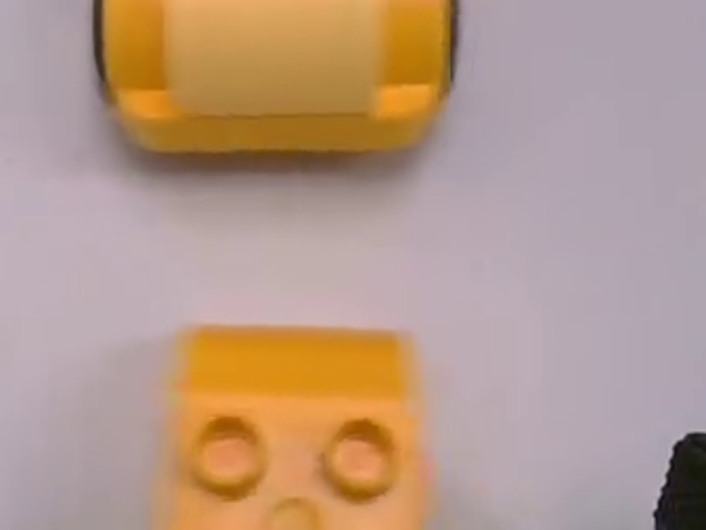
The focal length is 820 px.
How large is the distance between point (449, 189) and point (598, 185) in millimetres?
27

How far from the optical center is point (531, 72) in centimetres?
16.2

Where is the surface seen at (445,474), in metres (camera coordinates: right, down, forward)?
(0.013, 0.030, 0.125)

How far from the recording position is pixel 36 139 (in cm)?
14.7

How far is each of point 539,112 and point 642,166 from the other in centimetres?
2.1

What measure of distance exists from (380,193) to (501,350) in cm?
3.4

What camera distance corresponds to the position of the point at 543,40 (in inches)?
6.55

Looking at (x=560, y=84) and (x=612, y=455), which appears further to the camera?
(x=560, y=84)

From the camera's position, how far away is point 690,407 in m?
0.133

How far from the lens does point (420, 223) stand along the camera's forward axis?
14.4cm

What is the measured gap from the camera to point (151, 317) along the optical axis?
0.435 ft

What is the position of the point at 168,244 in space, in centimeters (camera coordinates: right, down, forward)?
(-3.2, -0.4, 13.9)

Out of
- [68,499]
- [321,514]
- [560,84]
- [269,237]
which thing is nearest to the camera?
[321,514]

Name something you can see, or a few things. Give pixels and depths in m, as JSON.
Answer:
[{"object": "studded block", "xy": [292, 520], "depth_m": 0.097}]

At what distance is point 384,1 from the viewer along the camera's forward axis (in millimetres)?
124

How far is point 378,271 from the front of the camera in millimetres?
140

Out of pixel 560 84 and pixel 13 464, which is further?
pixel 560 84
